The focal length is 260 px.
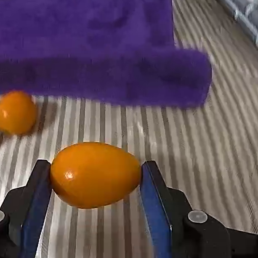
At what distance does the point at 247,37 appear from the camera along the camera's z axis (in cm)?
26.4

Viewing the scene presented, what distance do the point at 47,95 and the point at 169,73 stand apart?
3.97 inches

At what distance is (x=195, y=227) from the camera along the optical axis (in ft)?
0.246

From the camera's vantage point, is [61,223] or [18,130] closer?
[61,223]

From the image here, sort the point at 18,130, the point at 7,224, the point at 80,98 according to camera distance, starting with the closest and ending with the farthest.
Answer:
the point at 7,224, the point at 18,130, the point at 80,98

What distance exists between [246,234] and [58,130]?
0.150 m

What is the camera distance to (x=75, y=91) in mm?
203

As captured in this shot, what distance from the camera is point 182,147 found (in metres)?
0.181

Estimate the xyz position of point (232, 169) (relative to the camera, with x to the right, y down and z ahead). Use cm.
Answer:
(7.2, 2.9, 17.1)

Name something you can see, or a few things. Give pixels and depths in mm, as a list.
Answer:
- towel (49, 34): 253 mm
- oval orange fruit (95, 175): 106 mm

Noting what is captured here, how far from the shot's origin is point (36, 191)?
89 mm

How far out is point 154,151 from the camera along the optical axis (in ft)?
0.588

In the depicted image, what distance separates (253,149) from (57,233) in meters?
0.148

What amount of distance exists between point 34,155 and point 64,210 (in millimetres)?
48

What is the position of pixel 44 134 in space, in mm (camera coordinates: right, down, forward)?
(-63, 4, 187)

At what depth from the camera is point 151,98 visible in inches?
7.83

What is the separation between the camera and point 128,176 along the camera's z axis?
0.111 m

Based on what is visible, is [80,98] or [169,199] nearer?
[169,199]
